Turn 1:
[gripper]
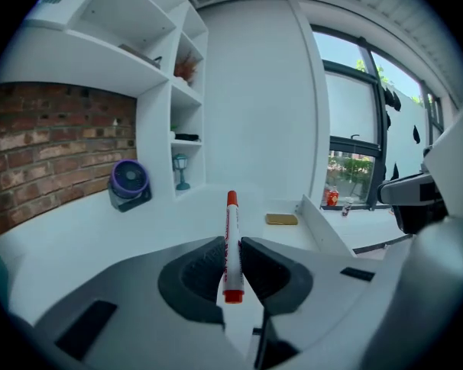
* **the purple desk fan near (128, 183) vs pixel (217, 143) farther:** pixel (217, 143)
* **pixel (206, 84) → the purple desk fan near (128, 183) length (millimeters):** 777
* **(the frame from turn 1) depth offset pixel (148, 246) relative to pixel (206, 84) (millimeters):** -408
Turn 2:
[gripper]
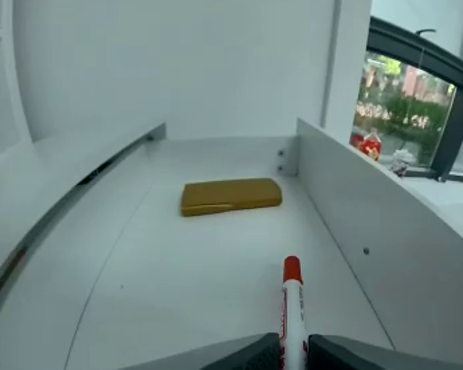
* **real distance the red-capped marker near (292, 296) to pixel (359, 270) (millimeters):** 94
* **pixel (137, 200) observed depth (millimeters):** 323
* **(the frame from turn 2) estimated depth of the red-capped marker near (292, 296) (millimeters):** 117
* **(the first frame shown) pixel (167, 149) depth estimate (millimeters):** 399
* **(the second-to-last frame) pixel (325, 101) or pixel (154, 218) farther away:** pixel (325, 101)
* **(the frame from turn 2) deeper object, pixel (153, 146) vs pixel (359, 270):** pixel (153, 146)
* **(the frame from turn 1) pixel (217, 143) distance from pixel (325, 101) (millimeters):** 809
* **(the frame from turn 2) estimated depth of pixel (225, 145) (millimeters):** 372
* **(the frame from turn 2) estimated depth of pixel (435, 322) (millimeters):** 61
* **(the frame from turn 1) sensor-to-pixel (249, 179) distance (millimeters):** 775
